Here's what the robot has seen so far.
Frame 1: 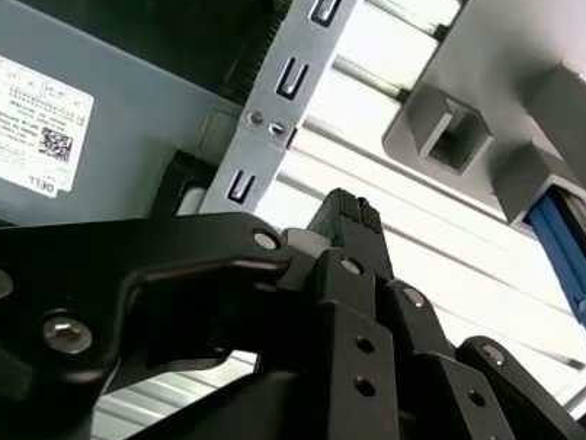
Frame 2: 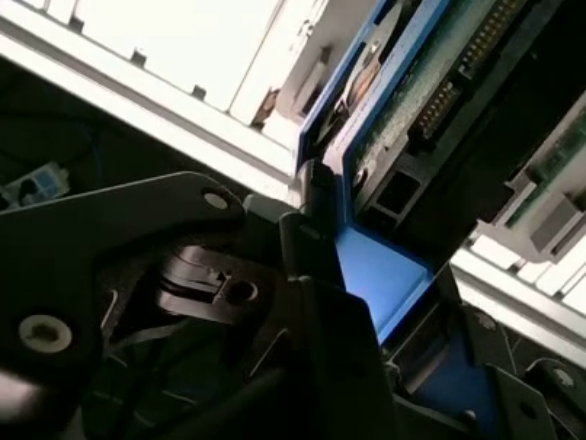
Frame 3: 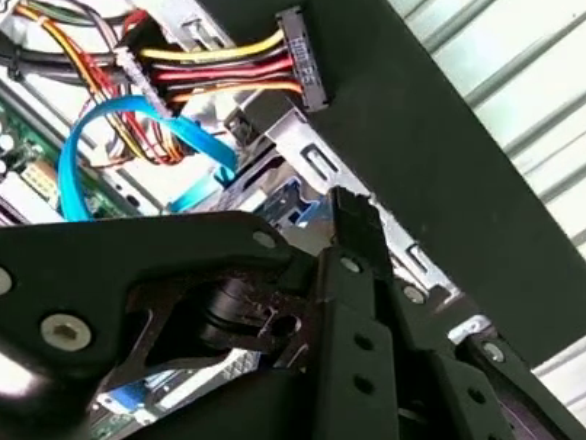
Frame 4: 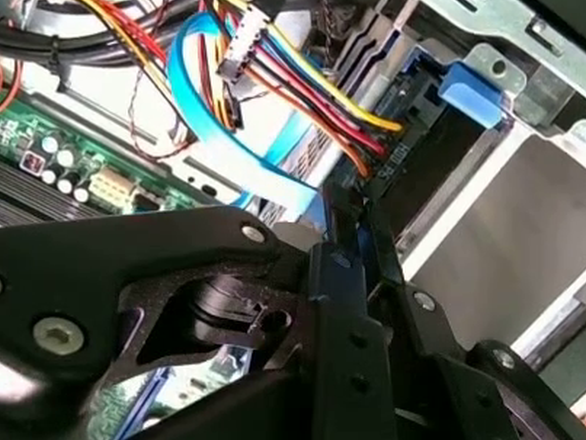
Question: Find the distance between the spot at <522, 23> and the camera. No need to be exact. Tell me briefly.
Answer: That's 13 centimeters.

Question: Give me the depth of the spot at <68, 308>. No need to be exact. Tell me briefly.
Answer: The camera is 7 centimeters from the spot at <68, 308>.

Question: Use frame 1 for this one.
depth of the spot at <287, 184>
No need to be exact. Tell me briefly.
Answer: That's 37 centimeters.

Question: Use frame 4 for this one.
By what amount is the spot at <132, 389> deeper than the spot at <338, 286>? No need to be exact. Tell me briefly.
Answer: 26 centimeters.

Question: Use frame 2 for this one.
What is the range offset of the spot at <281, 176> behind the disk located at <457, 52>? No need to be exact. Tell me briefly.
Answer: 26 centimeters behind.

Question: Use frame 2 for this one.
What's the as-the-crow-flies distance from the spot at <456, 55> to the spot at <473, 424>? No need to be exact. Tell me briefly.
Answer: Best guess: 7 centimeters.

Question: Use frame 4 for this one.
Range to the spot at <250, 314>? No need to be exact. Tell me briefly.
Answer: I'd estimate 11 centimeters.

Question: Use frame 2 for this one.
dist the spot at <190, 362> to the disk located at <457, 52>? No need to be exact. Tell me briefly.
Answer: Roughly 143 centimeters in a straight line.

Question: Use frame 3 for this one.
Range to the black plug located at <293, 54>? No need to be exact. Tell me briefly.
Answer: The camera is 14 centimeters from the black plug located at <293, 54>.

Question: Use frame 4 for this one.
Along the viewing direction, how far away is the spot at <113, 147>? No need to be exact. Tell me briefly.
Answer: Close to 31 centimeters.

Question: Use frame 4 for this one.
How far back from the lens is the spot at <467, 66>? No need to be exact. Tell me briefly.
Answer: Roughly 15 centimeters.

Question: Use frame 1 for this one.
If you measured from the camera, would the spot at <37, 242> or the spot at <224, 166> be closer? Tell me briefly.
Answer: The spot at <37, 242> sits closer.

